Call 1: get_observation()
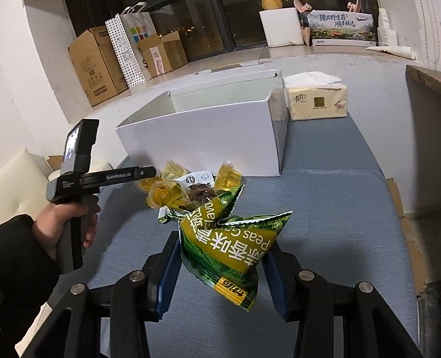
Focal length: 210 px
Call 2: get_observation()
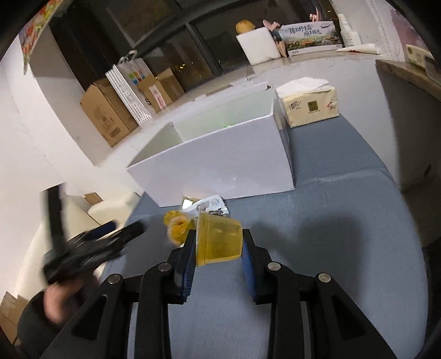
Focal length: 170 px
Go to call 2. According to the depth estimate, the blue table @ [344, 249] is 139 mm from the camera.
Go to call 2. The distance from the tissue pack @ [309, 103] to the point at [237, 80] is 252 mm.
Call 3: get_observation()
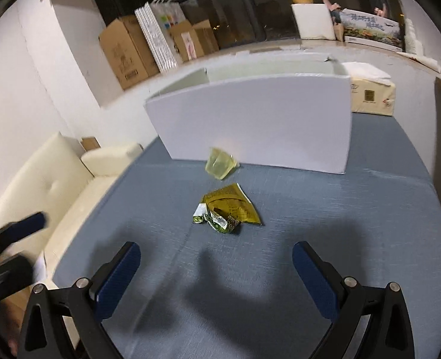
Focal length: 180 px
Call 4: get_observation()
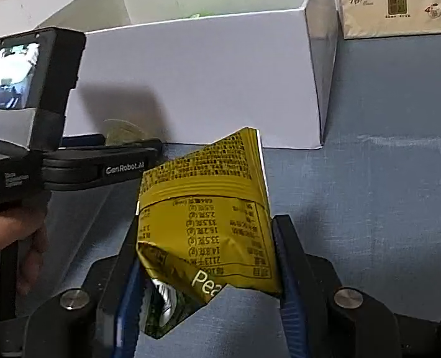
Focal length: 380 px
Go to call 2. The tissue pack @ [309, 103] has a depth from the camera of 293 mm.
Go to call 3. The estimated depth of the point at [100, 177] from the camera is 1029 mm.
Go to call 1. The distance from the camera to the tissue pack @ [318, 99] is 379 mm.
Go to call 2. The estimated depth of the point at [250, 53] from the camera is 605 mm.
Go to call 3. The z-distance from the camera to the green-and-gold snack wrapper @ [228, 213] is 172 mm.
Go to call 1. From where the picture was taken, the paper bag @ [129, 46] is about 750 mm away.
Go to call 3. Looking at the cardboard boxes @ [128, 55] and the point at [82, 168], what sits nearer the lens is the cardboard boxes @ [128, 55].
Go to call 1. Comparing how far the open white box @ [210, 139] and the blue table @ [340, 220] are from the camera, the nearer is the blue table.
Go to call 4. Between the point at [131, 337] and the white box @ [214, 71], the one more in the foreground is the point at [131, 337].
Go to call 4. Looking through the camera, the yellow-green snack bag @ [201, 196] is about 114 mm away.
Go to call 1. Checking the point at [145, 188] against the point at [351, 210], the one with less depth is the point at [351, 210].
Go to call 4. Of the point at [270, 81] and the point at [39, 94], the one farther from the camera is the point at [270, 81].
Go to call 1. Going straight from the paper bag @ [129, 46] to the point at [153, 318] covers 1044 mm.
